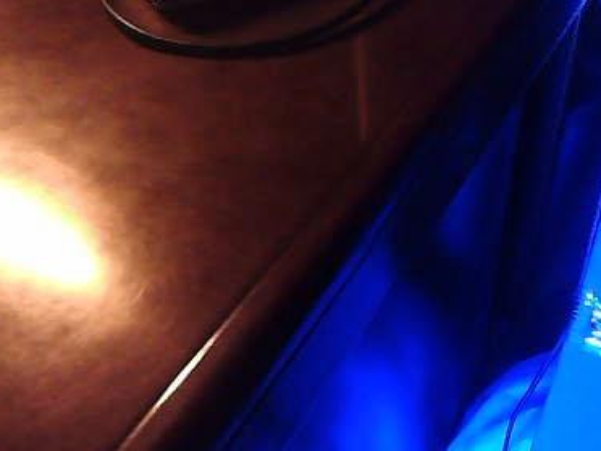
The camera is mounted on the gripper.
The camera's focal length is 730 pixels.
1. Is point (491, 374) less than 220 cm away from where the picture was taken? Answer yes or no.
yes
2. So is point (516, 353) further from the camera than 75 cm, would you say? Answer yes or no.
yes
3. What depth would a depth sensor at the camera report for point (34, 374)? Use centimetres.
roughly 21.7 cm
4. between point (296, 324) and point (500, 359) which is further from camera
point (500, 359)
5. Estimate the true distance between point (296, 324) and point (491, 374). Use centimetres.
roughly 87.2 cm
